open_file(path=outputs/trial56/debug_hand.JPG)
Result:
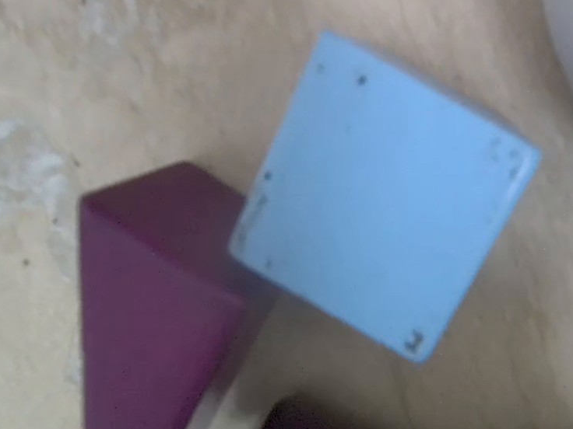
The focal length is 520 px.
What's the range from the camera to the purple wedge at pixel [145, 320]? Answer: Looks like 7.7 cm.
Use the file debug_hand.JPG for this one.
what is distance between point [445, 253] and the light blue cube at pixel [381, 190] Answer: About 1.1 cm.
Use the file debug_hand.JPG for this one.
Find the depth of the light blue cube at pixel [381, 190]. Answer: Depth: 6.5 cm.
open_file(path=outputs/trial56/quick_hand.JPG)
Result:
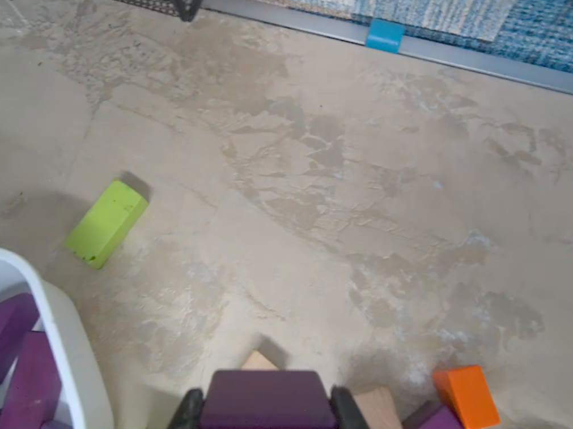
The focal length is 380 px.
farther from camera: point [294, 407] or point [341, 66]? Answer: Point [341, 66], it's more distant.
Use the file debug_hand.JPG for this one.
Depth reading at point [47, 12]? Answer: Its depth is about 10.9 cm.
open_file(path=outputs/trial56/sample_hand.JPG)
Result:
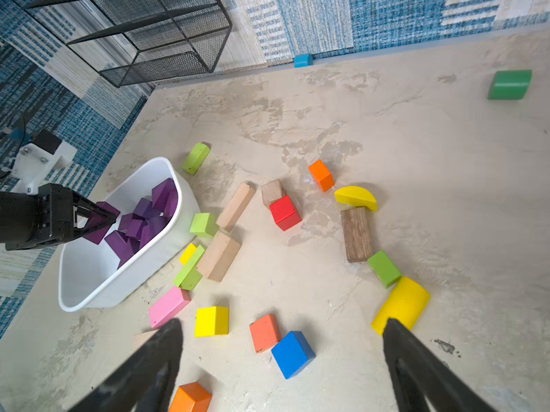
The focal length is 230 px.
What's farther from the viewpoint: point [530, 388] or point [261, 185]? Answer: The farther one is point [261, 185].
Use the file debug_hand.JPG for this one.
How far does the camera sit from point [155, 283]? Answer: It's about 7.6 cm away.
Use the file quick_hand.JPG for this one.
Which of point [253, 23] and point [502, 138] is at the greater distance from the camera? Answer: My answer is point [253, 23].
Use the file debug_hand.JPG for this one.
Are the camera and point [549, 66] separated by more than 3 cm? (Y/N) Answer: Y
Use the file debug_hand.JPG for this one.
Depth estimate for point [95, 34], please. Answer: About 10.7 cm.
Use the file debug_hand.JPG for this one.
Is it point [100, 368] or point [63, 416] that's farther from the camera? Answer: Point [63, 416], it's more distant.
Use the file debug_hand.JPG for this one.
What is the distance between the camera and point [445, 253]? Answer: Depth: 6.4 cm.
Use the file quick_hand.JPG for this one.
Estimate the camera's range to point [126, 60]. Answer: Estimated at 35.4 cm.
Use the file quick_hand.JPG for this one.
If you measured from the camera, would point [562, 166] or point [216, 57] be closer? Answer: Point [562, 166] is the nearer one.
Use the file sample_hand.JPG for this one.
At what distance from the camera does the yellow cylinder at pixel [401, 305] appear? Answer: Approximately 21.5 cm.
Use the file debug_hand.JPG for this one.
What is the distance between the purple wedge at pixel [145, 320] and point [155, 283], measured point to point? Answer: 0.5 cm
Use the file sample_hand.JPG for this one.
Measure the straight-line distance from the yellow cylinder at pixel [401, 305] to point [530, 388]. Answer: Best guess: 10.8 cm.
